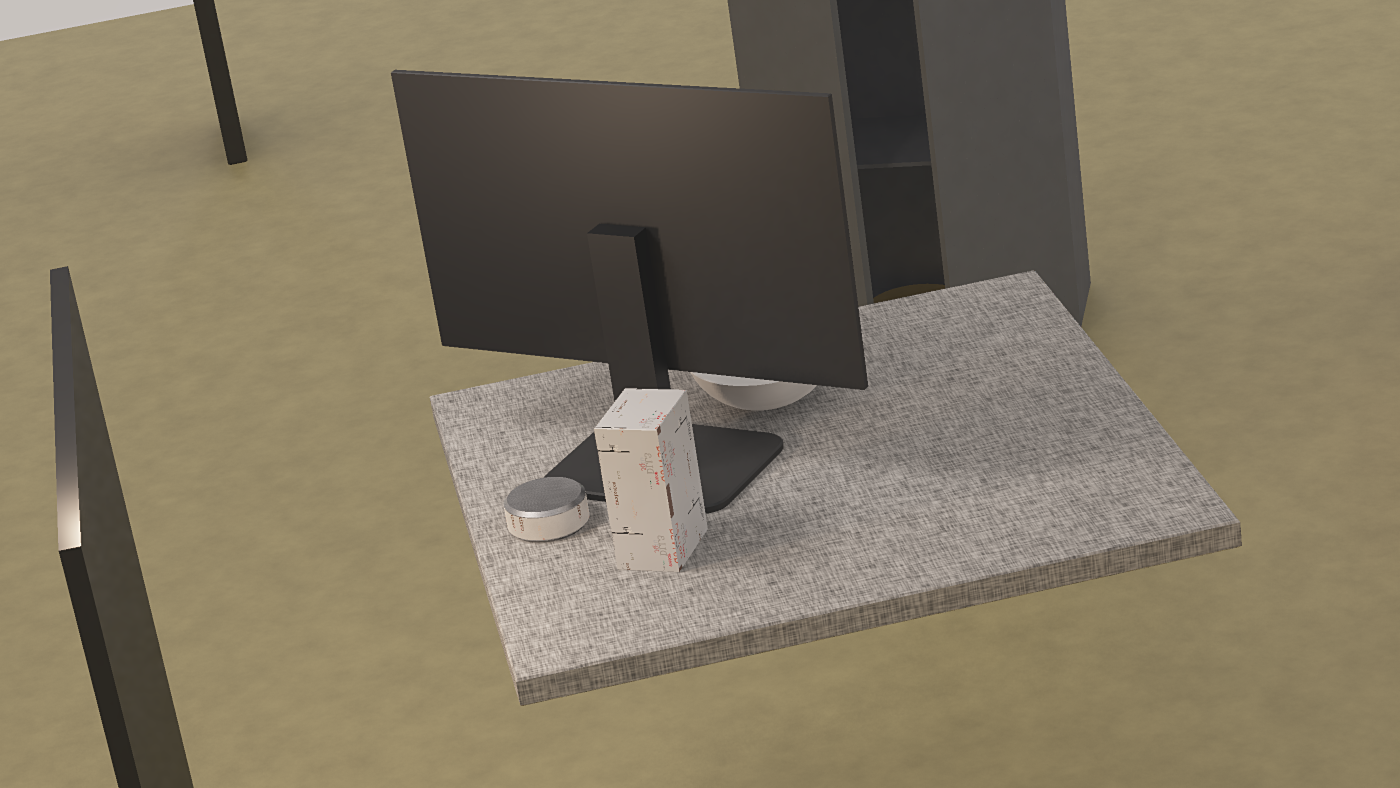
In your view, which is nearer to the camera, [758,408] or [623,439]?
[623,439]

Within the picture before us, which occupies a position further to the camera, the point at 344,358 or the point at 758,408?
the point at 344,358

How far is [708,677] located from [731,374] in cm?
123.5

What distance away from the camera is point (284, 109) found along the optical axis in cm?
679.3

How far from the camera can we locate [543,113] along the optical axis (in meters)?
3.166

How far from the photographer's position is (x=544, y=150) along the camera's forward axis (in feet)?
10.455

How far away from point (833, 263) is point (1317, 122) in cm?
304.3

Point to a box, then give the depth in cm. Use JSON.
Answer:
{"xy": [651, 479], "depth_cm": 305.0}

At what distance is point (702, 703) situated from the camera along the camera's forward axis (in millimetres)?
4301

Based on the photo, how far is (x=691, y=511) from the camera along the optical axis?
10.225 ft

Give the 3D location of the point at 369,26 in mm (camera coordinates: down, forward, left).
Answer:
(-848, 7242, 763)

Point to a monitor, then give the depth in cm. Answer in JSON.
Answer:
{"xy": [638, 238], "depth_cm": 315.5}

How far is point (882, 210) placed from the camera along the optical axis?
5408 mm

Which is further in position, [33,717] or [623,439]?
[33,717]

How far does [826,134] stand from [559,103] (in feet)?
0.981

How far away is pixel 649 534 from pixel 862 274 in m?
2.024

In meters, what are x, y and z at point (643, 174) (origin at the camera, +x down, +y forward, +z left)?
(-0.220, 3.140, 0.057)

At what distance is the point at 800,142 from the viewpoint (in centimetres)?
303.3

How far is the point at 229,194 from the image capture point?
20.875ft
